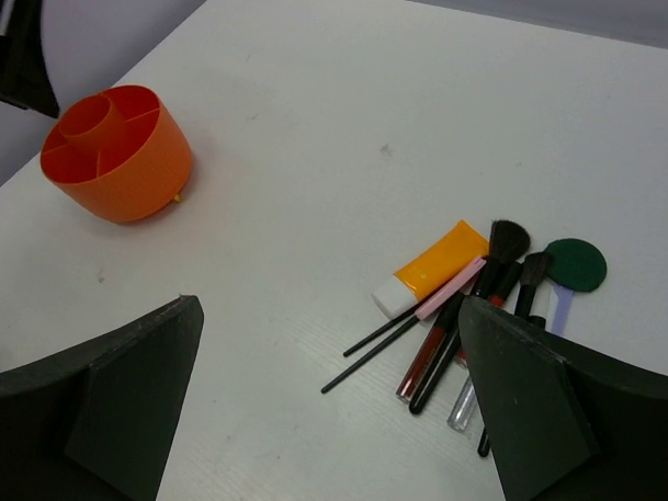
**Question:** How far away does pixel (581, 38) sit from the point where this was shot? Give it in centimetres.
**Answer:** 50.5 cm

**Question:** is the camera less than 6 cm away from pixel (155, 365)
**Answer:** no

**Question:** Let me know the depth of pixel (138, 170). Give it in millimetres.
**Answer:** 448 mm

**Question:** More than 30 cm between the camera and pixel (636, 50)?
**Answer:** yes

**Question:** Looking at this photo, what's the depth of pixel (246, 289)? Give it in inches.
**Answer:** 17.1 in

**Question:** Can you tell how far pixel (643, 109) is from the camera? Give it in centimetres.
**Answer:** 43.9 cm

